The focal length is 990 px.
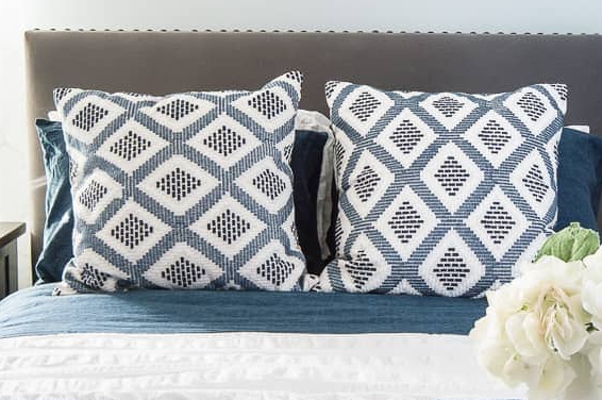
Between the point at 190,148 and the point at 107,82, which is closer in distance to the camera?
the point at 190,148

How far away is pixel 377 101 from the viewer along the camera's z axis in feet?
7.50

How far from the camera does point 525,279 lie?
41.6 inches

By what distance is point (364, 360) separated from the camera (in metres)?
1.69

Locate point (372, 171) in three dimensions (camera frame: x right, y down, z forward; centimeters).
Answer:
(16, -6, 220)

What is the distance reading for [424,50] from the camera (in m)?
2.78

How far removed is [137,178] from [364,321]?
0.59 metres

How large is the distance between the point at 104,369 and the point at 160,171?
2.00ft

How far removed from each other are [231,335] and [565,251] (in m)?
0.84

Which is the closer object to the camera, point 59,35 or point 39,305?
point 39,305

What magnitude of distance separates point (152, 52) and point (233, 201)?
83 cm

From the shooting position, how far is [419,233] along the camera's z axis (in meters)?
2.12

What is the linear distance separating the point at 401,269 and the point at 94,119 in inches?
29.6

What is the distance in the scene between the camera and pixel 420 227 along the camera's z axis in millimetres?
2117

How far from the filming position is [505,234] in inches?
82.7

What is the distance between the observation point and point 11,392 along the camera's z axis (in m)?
1.54

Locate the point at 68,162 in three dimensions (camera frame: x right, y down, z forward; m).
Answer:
(-0.56, -0.09, 2.42)

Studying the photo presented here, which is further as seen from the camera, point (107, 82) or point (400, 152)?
point (107, 82)

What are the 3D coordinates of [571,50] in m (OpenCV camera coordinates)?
(0.77, -0.43, 2.78)

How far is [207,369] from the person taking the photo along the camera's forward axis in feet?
5.36

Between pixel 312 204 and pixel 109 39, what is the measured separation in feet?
2.77
